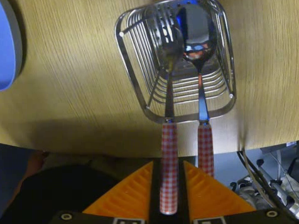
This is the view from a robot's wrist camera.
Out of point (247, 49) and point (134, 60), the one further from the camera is point (134, 60).
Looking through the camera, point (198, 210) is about 87 mm away.
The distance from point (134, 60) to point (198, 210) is 214 mm.
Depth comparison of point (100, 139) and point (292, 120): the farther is point (100, 139).
